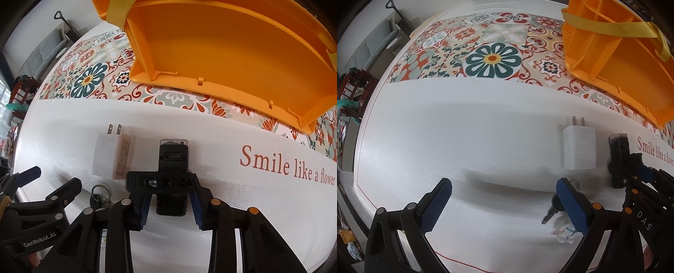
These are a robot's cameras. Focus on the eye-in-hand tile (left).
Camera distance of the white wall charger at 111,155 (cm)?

12 cm from the camera.

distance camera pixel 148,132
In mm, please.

Its depth is about 147 mm.

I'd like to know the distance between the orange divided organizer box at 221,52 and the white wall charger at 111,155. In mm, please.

Looks like 146 mm.

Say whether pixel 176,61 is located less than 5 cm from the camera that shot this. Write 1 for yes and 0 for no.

0

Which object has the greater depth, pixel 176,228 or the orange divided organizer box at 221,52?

Pixel 176,228, by depth.

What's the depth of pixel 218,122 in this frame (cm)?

Looks like 14 cm.

